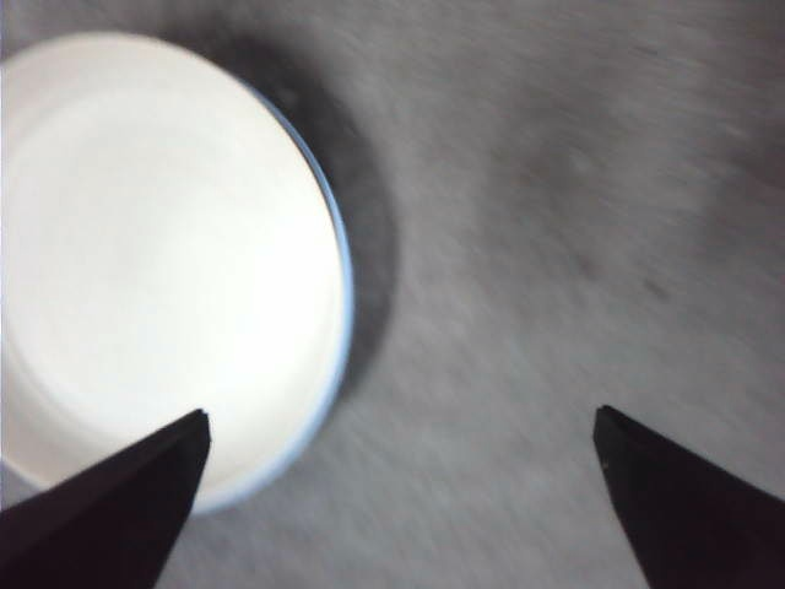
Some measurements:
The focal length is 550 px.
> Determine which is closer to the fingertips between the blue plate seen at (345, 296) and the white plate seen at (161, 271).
The blue plate.
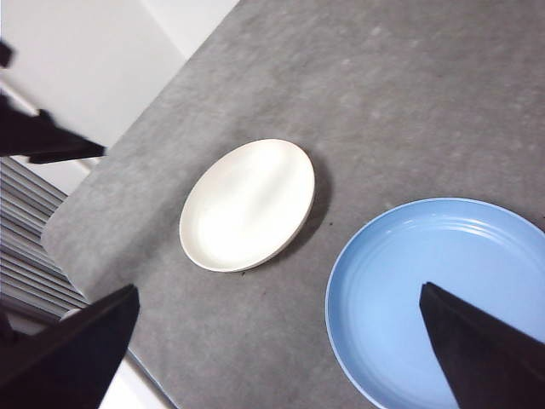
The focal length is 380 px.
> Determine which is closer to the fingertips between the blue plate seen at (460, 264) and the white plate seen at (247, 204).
The blue plate.
